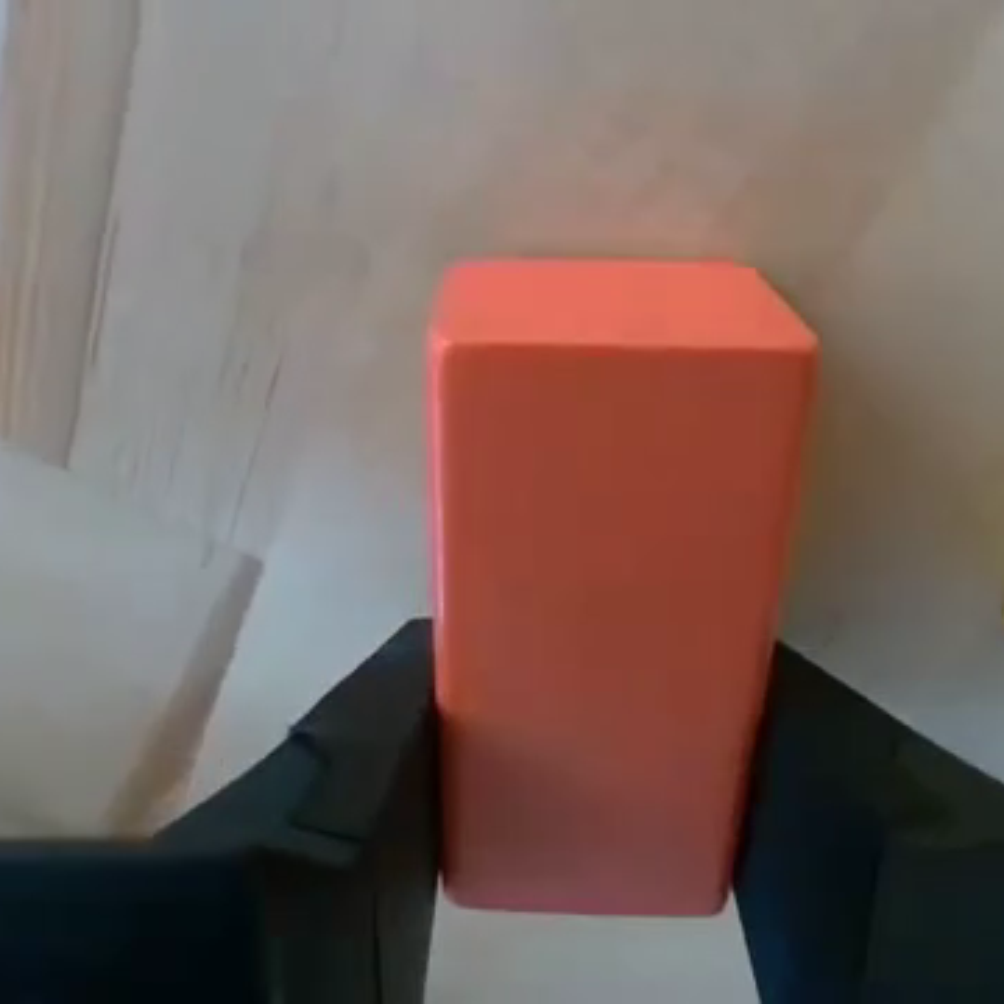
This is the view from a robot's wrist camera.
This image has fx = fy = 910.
Input: Planning a pinch grasp on the red bar block at pixel column 620, row 366: how wide is it?
[a] 4.3 in
[b] 0.6 in
[c] 1.1 in
[d] 2.2 in
Output: c
Input: What size is the red bar block at pixel column 620, row 366 along its longest edge?
[a] 3.6 in
[b] 2.6 in
Output: b
Input: How far is the red bar block at pixel column 620, row 366 from me, looking through this camera?
[a] 27.4 in
[b] 2.7 in
[c] 12.7 in
[d] 5.9 in
Output: b
